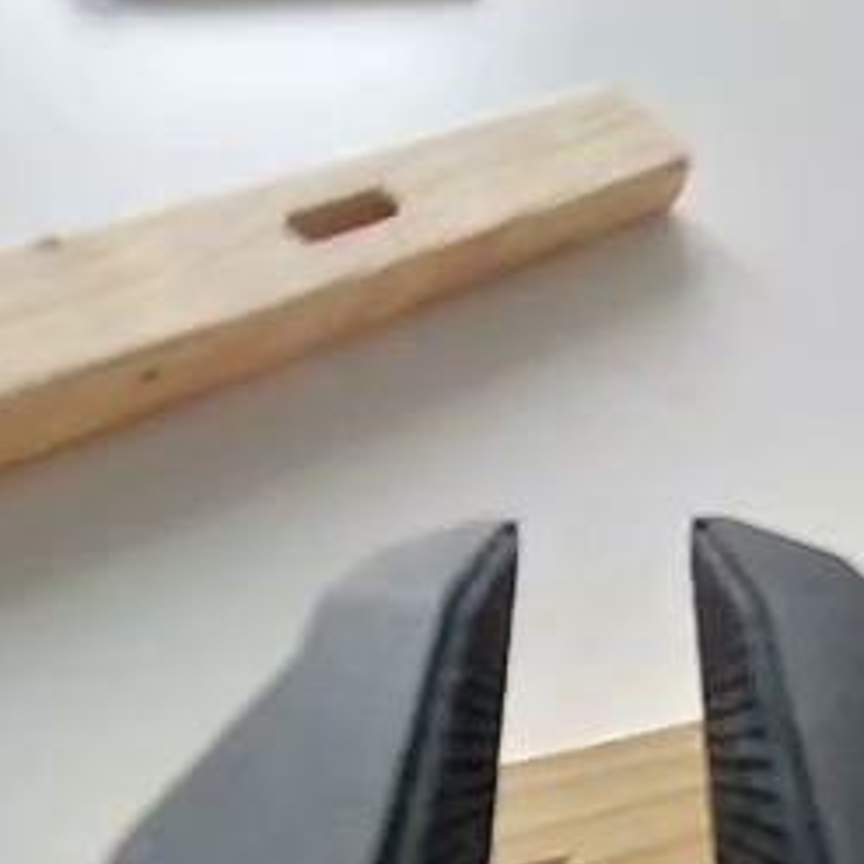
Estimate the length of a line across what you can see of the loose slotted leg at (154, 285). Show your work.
Actual size ≈ 4.0 cm
Endpoints: (135, 218), (187, 400)
Size in pixels = √((187 - 135)² + (400 - 218)²) = 189 px
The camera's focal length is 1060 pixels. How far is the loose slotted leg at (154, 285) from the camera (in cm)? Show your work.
Depth = focal length · actual size / size in pixels = 1060 · 4.0 / 189 = 22.4 cm
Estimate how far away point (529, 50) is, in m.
0.353
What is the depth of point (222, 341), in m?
0.218
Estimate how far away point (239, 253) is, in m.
0.227
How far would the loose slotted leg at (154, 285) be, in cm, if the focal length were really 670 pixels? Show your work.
Depth = focal length · actual size / size in pixels = 670 · 4.0 / 189 = 14.2 cm
